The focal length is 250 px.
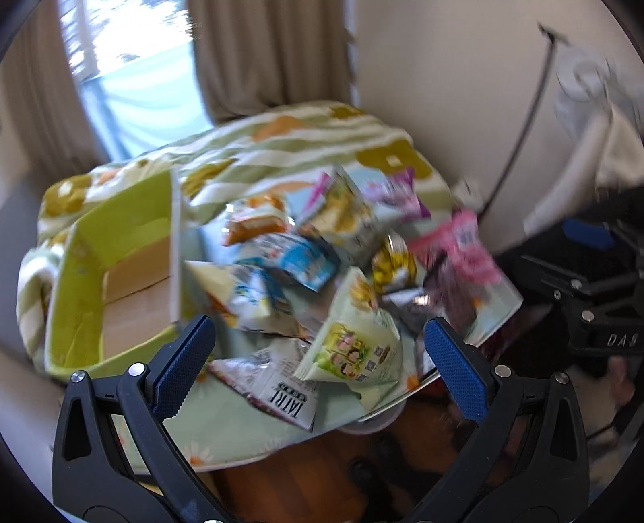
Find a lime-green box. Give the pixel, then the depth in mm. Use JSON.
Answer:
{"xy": [121, 266], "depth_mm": 368}

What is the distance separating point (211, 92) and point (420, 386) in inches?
59.09

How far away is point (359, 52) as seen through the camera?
1.12 m

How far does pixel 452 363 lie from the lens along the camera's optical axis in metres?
0.08

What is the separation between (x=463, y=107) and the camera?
734 millimetres

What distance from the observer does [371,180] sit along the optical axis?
491 millimetres

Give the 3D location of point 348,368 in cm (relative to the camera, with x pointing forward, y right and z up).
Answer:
(19.1, 2.3, -10.3)

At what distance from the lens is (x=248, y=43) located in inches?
36.26

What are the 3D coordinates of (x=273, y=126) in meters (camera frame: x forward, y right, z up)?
(1.028, -0.218, 0.552)

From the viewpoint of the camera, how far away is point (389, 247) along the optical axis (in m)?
0.31

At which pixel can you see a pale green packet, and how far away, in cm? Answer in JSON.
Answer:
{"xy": [354, 346], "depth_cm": 19.7}

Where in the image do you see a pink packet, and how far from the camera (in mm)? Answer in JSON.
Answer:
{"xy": [463, 246], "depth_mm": 287}

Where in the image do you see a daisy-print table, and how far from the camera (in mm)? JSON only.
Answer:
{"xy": [226, 427], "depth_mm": 220}

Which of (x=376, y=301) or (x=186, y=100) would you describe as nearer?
(x=376, y=301)

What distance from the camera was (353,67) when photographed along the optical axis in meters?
1.24

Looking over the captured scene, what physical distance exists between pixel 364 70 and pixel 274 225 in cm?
132.9

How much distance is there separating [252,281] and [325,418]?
17.4cm

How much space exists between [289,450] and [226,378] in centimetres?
80.4

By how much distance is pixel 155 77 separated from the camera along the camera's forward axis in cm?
95.7

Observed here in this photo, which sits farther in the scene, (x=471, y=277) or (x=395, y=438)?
(x=395, y=438)

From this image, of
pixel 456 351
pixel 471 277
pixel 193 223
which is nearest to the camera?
pixel 456 351
